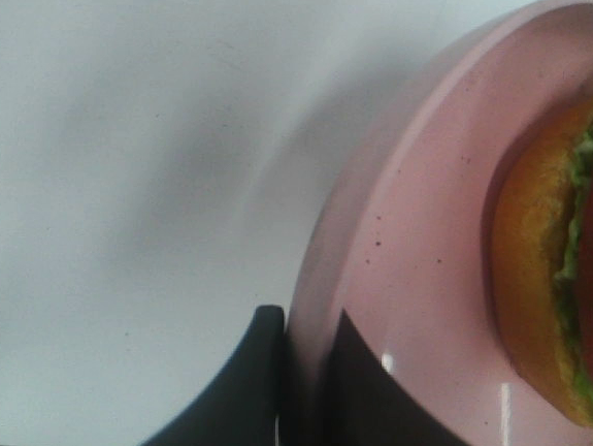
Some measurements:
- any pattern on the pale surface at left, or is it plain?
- Mostly plain, with soft shadows
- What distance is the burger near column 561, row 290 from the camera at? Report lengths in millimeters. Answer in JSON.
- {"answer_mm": 137}
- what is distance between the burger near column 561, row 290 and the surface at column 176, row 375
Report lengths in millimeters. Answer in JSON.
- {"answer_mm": 141}
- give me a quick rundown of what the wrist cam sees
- A pink plate fills the right side, with a burger-like item on it that's cut off by the right edge; an orange-brown bun, some green and some red are visible. Dark gripper fingertips are at the bottom, right at the plate's rim. The rest is a pale grey surface with soft shadows.
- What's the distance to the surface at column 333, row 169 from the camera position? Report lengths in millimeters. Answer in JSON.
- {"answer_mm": 227}
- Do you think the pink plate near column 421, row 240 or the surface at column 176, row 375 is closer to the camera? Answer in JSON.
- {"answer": "pink plate near column 421, row 240"}
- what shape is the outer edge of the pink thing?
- Curved, like part of a circle
